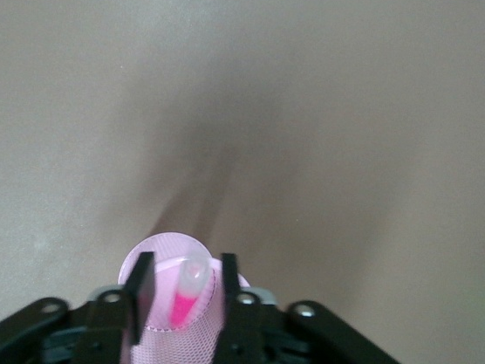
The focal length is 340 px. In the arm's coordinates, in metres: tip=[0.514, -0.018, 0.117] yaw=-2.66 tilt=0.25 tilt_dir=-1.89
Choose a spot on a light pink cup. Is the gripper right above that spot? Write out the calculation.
Light pink cup: at (189, 344)
Spot straight below the gripper: (181, 272)
Offset right in the picture: about 0.005 m
Offset up in the picture: about -0.044 m
Picture right, in the arm's axes = (cos(yaw), sin(yaw)) = (cos(-2.66), sin(-2.66)) = (-0.886, -0.463)
Picture up, in the arm's axes = (-sin(yaw), cos(yaw)) = (0.463, -0.886)
Move = offset right * picture right + offset up * picture up = 0.005 * (-0.886, -0.463) + (-0.044) * (0.463, -0.886) = (-0.025, 0.037) m
New position = tip + move = (0.514, -0.018) + (-0.025, 0.037) = (0.489, 0.019) m
Distance to move = sqrt((-0.025)^2 + 0.037^2) = 0.045 m
Lined up (within 0.02 m)? 0.045 >= 0.02, so no
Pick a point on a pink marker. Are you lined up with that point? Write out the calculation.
Pink marker: at (194, 272)
Spot straight below the gripper: (181, 272)
Offset right in the picture: about 0.008 m
Offset up in the picture: about -0.002 m
Picture right, in the arm's axes = (cos(yaw), sin(yaw)) = (cos(-2.66), sin(-2.66)) = (-0.886, -0.463)
Picture up, in the arm's axes = (-sin(yaw), cos(yaw)) = (0.463, -0.886)
Move = offset right * picture right + offset up * picture up = 0.008 * (-0.886, -0.463) + (-0.002) * (0.463, -0.886) = (-0.008, -0.002) m
New position = tip + move = (0.514, -0.018) + (-0.008, -0.002) = (0.506, -0.020) m
Distance to move = sqrt((-0.008)^2 + (-0.002)^2) = 0.008 m
Lined up (within 0.02 m)? 0.008 < 0.02, so yes
